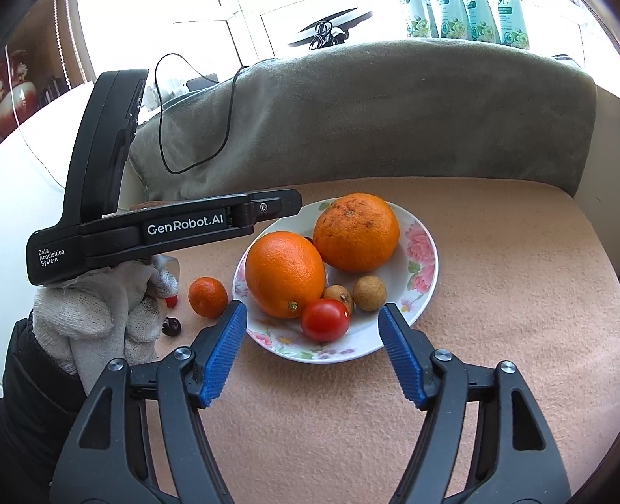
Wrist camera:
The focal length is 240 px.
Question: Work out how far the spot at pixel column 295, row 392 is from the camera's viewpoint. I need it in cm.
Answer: Maybe 15.6 cm.

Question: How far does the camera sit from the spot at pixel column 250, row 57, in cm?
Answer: About 78.2 cm from the camera.

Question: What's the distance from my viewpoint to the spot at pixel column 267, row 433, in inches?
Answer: 5.3 in.

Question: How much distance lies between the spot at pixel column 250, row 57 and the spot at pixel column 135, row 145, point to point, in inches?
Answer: 29.5 in or so.

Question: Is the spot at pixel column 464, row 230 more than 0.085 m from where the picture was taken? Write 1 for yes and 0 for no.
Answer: 1

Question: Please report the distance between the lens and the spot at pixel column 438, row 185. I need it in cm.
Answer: It's roughly 26.0 cm from the lens.

